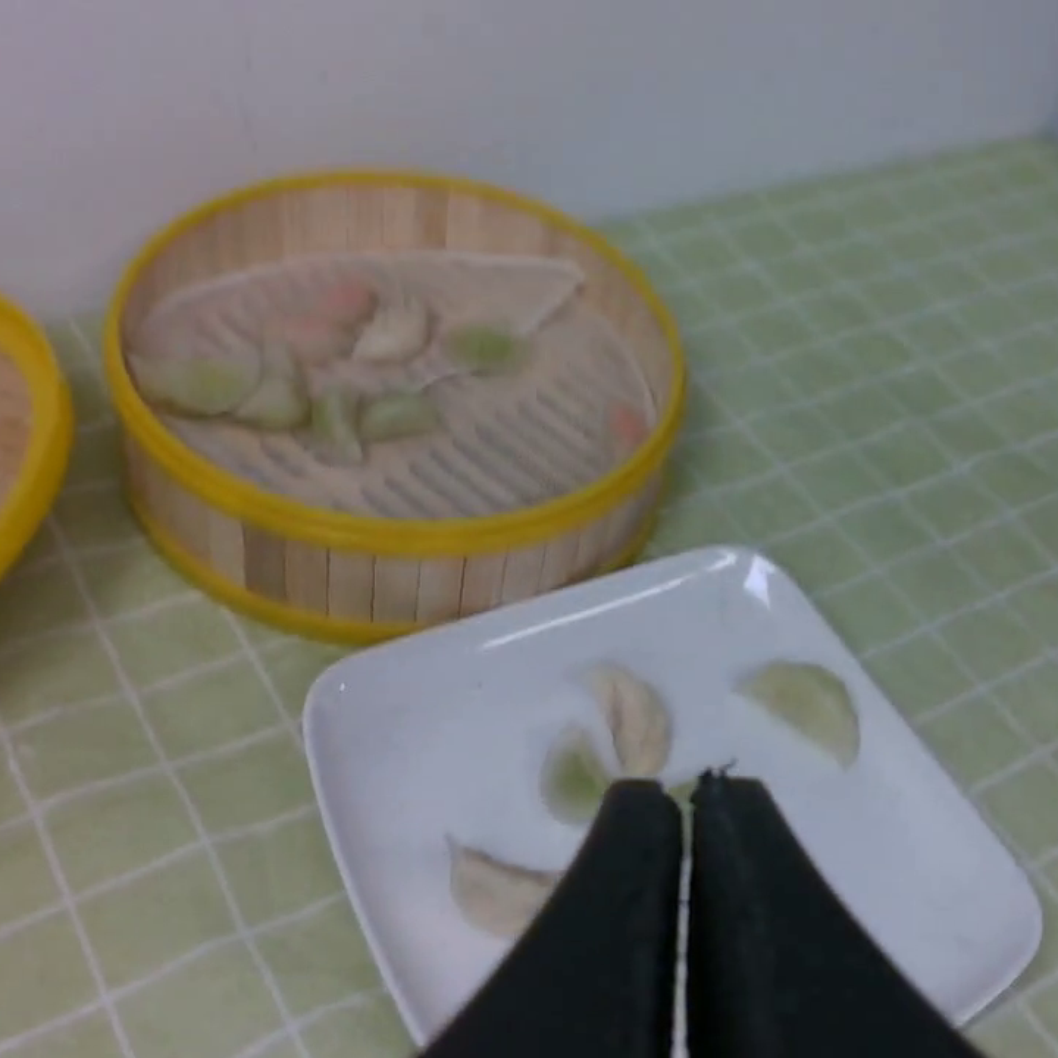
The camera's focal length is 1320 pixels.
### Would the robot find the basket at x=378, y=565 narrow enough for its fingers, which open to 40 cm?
yes

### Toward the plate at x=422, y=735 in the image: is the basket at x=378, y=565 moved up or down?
down

